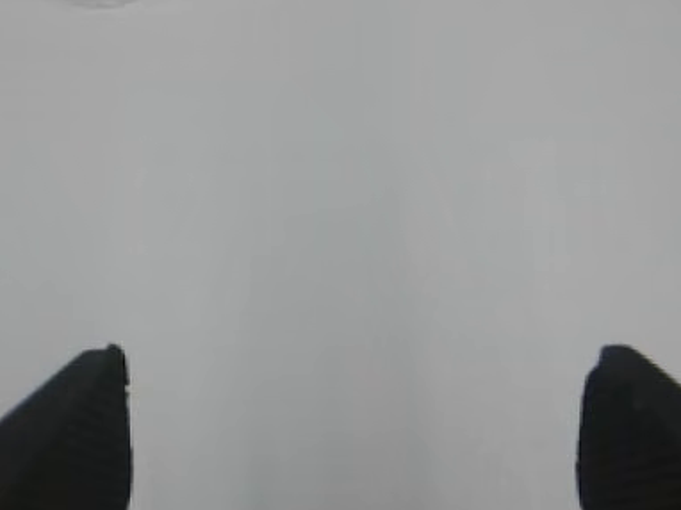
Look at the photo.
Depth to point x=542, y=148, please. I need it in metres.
0.384 metres.
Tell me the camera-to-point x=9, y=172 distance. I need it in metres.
0.379 metres.
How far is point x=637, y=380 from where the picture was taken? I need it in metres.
0.101 metres.
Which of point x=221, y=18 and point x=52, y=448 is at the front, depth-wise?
Point x=52, y=448.
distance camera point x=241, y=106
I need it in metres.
0.394 metres.
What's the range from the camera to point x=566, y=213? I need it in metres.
0.370 metres.
